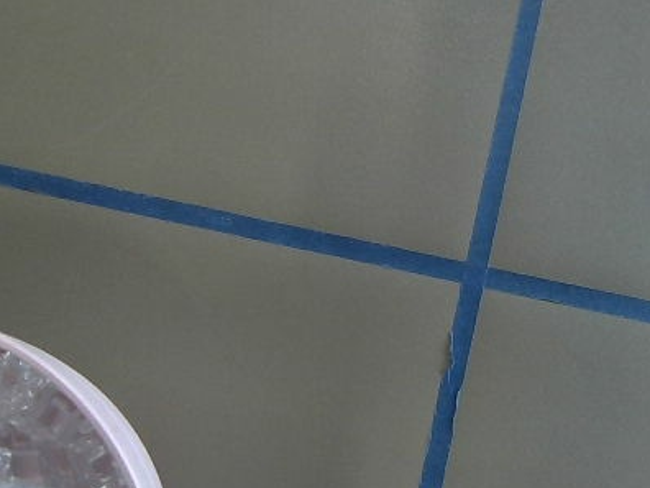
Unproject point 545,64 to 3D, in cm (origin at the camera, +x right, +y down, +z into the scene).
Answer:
(10.5, -8.5, 35.2)

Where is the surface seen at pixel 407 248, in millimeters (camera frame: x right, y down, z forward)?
(39, 2, 351)

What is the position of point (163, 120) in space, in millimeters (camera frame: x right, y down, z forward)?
(-76, -59, 369)

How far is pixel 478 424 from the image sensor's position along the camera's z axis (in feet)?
1.116

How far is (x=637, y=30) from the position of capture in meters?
0.349

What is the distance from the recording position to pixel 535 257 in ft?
1.129

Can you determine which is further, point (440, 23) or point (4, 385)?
point (440, 23)

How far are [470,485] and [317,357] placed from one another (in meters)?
0.090

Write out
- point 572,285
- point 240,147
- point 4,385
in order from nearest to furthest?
point 4,385 → point 572,285 → point 240,147

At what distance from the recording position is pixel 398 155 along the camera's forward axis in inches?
14.00

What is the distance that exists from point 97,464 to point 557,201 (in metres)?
0.227

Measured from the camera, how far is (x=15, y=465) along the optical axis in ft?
1.054

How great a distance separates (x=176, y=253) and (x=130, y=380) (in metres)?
0.061

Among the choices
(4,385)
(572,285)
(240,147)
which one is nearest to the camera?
(4,385)

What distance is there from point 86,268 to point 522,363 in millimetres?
207

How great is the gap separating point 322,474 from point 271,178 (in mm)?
138

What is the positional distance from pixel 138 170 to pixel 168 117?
29mm

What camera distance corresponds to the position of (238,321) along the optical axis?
356 millimetres

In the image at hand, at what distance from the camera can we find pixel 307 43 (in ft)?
1.198

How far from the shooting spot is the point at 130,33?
37.5cm

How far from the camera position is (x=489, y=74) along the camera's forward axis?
0.354m

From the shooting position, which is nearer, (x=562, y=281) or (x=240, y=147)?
(x=562, y=281)
